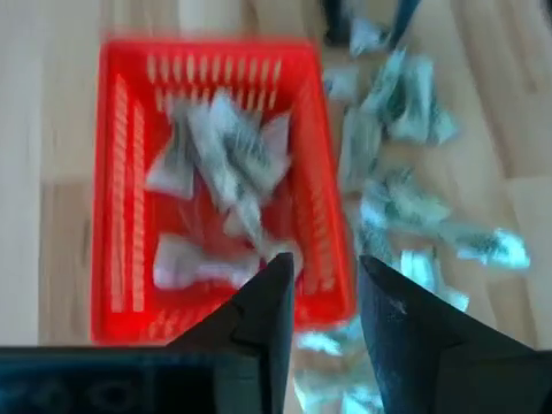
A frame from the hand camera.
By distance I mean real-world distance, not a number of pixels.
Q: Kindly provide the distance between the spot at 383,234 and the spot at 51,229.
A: 19.6 cm
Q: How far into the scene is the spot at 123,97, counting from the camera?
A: 20.9 cm
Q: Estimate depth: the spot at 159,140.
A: 23.8 cm
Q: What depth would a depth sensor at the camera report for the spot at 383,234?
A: 23.3 cm
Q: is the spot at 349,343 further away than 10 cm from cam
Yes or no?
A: yes
